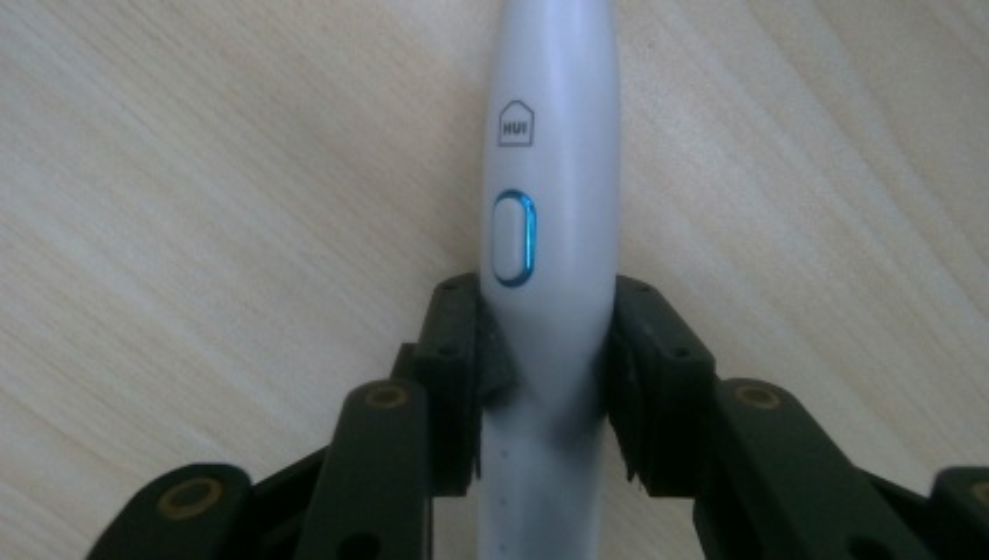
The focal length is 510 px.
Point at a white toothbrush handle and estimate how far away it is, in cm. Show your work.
Location: (549, 234)
Edge pixels: (479, 276), (614, 283)
Size in the image = √((614 − 479)² + (283 − 276)²) = 135 px
Real size ≈ 2.3 cm
Depth = focal length × real size ÷ size in the image = 510 × 2.3 ÷ 135 = 8.7 cm
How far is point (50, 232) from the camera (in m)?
0.111
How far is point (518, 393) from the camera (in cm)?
8.8
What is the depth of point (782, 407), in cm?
6.7
